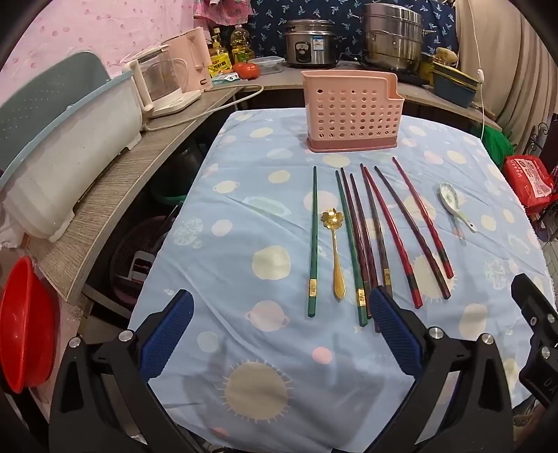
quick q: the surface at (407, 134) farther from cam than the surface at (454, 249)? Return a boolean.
True
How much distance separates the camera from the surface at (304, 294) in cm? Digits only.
21.4
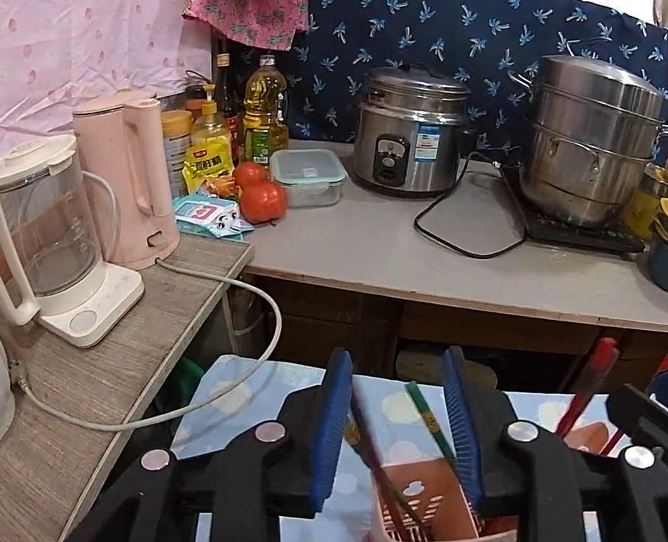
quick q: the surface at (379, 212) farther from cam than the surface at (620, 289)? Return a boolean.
True
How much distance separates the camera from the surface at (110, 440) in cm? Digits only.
31.1
